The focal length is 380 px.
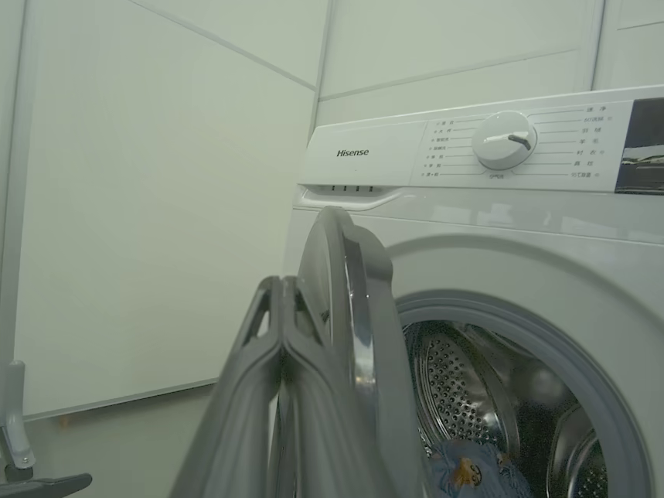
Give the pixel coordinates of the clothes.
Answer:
[477, 492]

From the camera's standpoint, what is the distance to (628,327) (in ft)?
1.097

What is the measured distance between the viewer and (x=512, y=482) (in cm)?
53.9

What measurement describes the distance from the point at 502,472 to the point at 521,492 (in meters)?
0.033

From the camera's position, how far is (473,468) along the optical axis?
567 millimetres

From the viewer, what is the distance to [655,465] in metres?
0.312

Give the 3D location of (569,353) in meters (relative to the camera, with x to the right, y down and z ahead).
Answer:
(0.206, 0.092, 0.355)

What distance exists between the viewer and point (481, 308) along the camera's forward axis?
408 millimetres

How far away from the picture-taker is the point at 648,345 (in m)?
0.326

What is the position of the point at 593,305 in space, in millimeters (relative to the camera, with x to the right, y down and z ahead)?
(220, 49, 349)

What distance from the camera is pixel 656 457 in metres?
0.312

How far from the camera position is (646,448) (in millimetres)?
317
